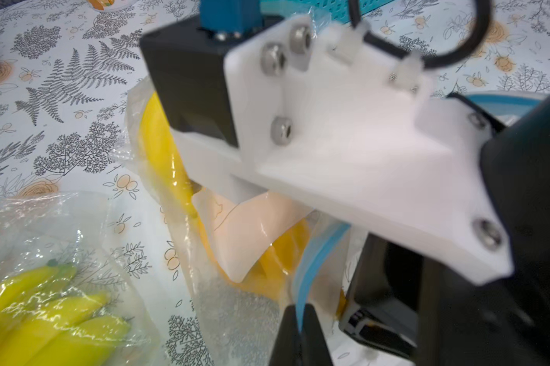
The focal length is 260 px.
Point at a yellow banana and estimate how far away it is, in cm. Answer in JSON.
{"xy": [66, 312], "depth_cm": 16.9}
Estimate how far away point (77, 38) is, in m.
0.332
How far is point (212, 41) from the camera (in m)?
0.058
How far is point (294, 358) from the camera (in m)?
0.068
